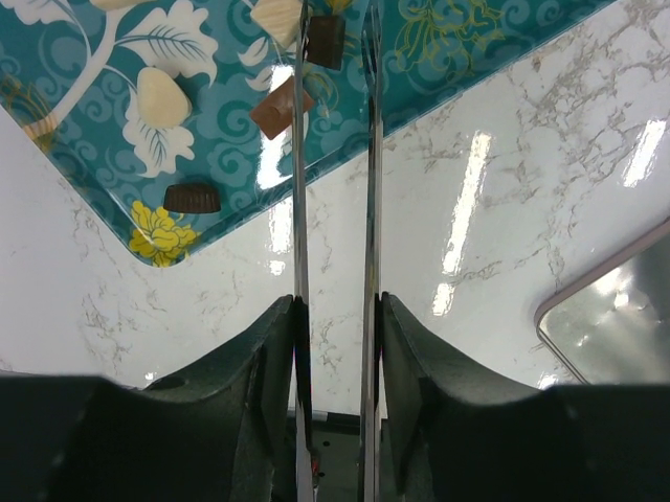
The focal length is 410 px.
[request] Next, the distance between the surface at (90, 45) and the surface at (477, 299).
[reply] 310 mm
[request] Camera-wise, the surface at (477, 299) or the surface at (90, 45), which is closer?
[reply] The surface at (90, 45)
[request] Is the surface at (79, 41) further away from the camera than the surface at (585, 219)?
[reply] No
[request] Give me the range from the camera to the surface at (180, 202).
[reply] 261 mm
[request] Let me know the depth of the surface at (479, 274).
[reply] 304 mm
[request] What's the z-distance of the surface at (238, 398) from the camera?
[reply] 63 mm
